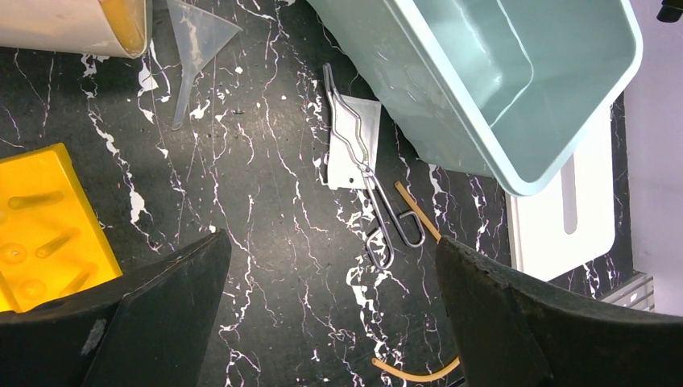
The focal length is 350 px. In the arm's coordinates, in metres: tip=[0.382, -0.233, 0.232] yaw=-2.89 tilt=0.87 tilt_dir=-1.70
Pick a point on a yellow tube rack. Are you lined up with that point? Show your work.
Yellow tube rack: pixel (41, 218)
Going straight down, the gripper lands at: (244, 197)
Offset right in the image ~ -0.159 m
Offset up in the image ~ -0.011 m
Image right, in the arm's axes = (cos(yaw), sin(yaw)) = (cos(-2.89), sin(-2.89)) = (-0.969, -0.249)
Image up, in the arm's axes = (-sin(yaw), cos(yaw)) = (0.249, -0.969)
Move = offset right * image right + offset up * image up = -0.159 * (-0.969, -0.249) + (-0.011) * (0.249, -0.969) = (0.151, 0.050) m
New position = tip + move = (0.382, -0.233) + (0.151, 0.050) = (0.533, -0.183) m
Distance to move = sqrt(0.151**2 + 0.050**2) = 0.159 m
Lined up (within 0.02 m)? 0.159 >= 0.02, so no
